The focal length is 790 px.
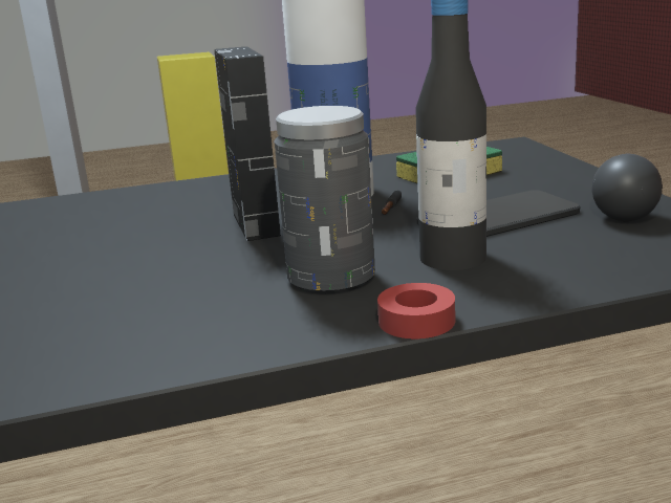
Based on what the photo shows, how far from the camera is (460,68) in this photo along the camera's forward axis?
0.64 metres

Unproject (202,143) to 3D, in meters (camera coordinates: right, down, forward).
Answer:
(-0.449, -0.368, 2.699)

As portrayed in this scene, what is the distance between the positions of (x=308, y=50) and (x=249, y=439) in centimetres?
132.0

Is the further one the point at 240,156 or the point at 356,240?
the point at 240,156

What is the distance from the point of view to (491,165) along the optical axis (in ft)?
3.13

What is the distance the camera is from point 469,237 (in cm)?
67.7

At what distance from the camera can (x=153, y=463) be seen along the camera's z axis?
1884mm

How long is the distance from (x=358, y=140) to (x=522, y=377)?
1.64 metres

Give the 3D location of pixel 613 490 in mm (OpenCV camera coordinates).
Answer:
(597, 514, 1661)

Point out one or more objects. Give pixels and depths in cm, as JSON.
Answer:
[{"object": "jar", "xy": [325, 198], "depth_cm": 62.0}, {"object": "ball", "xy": [627, 188], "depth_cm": 73.5}, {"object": "box", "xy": [247, 140], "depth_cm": 75.7}, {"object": "bottle", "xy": [451, 148], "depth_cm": 64.7}]

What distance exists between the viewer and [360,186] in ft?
2.07

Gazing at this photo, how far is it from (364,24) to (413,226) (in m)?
0.23

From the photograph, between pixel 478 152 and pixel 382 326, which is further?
pixel 478 152

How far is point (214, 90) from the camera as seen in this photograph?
265.1 cm

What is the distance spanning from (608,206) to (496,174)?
0.22 meters

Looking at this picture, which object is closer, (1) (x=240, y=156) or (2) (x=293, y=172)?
(2) (x=293, y=172)

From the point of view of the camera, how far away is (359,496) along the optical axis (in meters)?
1.71

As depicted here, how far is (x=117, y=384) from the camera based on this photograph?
54.1cm
